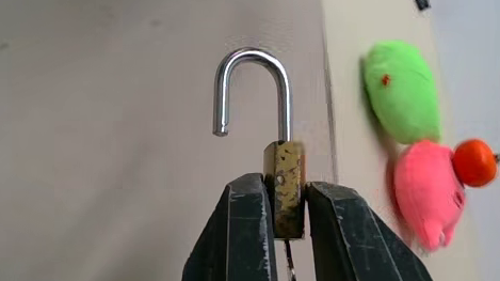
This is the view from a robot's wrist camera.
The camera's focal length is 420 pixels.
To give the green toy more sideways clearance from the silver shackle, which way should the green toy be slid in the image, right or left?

right

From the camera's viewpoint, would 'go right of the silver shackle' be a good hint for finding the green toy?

yes

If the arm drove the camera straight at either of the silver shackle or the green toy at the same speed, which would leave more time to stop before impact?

the green toy

